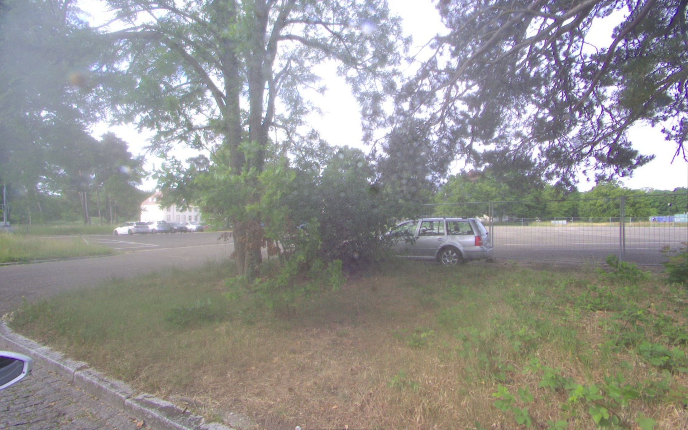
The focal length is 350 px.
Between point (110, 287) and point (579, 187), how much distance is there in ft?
41.7

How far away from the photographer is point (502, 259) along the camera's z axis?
502 inches

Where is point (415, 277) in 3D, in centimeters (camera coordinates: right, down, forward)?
(164, 122, 805)

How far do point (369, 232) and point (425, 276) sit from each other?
2045mm

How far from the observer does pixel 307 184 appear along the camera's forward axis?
678cm

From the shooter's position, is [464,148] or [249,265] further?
[464,148]

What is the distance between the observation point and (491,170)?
12.3 meters

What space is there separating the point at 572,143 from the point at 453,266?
216 inches

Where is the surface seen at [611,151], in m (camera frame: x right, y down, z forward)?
(7.42, -1.87, 9.75)

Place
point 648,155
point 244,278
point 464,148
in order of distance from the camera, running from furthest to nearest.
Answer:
point 648,155 > point 464,148 > point 244,278

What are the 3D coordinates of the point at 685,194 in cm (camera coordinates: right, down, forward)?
(870, -67, 898)

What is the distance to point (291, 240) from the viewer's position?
14.5 ft

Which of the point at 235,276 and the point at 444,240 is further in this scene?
the point at 444,240

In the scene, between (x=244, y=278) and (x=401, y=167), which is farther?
(x=401, y=167)

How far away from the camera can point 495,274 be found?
855 centimetres

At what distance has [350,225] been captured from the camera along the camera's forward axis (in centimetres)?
672

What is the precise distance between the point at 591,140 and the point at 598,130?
31 cm

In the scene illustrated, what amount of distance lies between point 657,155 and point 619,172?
1.47 meters

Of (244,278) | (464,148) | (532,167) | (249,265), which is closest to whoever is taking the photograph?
(249,265)

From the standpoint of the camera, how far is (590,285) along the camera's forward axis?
6.16 metres

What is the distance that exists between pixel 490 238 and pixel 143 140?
917cm

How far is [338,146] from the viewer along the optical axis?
10713mm

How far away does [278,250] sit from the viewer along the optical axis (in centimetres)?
440
